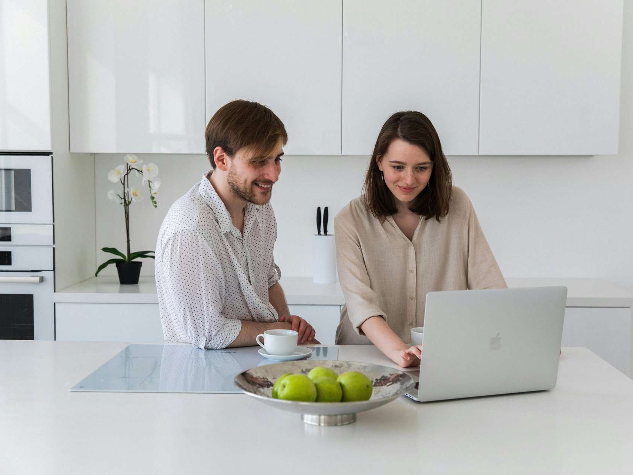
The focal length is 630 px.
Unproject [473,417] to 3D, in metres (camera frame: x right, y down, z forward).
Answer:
(0.29, 0.33, 1.17)

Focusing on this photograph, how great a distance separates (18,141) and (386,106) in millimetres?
1535

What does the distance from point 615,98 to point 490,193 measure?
0.69m

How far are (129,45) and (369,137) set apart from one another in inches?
43.4

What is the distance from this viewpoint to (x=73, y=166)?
9.47 ft

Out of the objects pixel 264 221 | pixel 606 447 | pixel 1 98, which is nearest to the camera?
pixel 606 447

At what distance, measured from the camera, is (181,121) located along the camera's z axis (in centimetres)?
277

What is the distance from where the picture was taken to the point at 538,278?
3.05 m

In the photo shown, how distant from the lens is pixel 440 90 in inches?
106

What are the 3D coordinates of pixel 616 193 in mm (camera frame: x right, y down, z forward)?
(1438, -209, 3009)

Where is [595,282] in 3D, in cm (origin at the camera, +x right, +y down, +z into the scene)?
(131, 21, 295)

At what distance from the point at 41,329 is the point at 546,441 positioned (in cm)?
224

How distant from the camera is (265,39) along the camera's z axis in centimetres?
271

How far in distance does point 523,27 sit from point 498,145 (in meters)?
0.50

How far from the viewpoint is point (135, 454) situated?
1.02 meters

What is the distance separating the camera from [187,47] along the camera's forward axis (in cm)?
274

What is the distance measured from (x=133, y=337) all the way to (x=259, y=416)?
165 cm

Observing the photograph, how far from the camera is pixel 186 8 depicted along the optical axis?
2.72 m

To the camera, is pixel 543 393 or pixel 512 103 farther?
pixel 512 103

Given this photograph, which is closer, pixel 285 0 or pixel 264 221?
pixel 264 221

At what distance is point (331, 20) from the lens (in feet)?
8.83

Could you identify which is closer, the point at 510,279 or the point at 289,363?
the point at 289,363

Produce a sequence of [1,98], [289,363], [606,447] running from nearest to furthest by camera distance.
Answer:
[606,447], [289,363], [1,98]
